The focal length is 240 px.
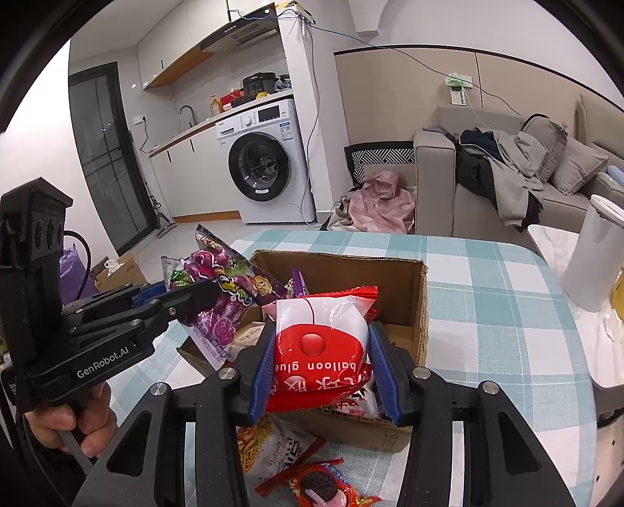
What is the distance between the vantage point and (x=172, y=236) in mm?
2214

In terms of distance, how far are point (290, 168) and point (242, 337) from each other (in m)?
1.547

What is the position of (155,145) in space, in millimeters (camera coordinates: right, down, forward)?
(-1965, -1458, 2009)

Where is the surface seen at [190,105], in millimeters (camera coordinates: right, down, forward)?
(-1542, -1898, 1959)

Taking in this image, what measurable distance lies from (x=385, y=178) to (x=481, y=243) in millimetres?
1563

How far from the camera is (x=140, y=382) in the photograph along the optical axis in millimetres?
268

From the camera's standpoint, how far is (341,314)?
0.112 metres

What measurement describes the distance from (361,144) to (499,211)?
1.328 metres

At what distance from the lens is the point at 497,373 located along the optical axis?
208 mm

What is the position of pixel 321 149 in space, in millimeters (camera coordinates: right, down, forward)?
(-15, -803, 1456)

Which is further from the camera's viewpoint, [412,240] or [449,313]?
[412,240]

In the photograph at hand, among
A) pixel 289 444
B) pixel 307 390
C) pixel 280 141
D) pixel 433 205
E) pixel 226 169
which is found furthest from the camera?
pixel 226 169

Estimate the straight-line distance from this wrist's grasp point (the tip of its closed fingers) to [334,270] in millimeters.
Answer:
145

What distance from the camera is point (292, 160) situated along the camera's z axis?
150.3 centimetres

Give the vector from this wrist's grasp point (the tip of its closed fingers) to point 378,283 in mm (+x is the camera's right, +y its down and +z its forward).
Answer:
(59, -21, 130)

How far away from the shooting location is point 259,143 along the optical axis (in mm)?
1453

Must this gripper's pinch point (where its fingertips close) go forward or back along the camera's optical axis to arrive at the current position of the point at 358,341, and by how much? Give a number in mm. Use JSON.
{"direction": "back", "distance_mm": 22}

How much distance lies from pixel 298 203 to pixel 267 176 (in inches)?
13.32

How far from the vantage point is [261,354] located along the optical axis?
0.088 meters

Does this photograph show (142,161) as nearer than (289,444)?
No

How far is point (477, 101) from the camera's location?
1.221 metres

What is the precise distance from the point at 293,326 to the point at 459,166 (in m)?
1.209

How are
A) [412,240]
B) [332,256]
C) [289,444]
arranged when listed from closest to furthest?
[289,444], [332,256], [412,240]

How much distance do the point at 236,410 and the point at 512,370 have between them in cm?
30.3

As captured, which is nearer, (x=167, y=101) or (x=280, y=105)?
(x=280, y=105)

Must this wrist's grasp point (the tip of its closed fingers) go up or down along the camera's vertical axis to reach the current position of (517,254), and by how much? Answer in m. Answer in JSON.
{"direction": "up", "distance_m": 0.068}

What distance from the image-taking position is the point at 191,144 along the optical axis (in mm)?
1732
